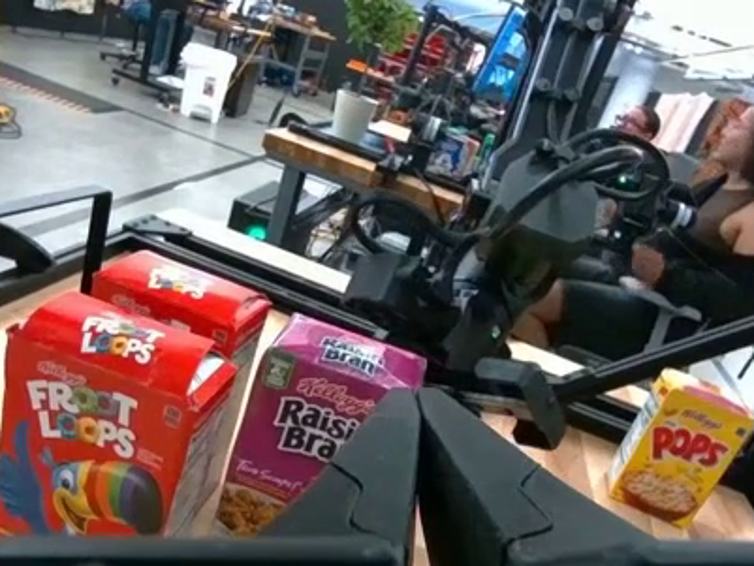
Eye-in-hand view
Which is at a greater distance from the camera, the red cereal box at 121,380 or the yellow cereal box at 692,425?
yellow cereal box

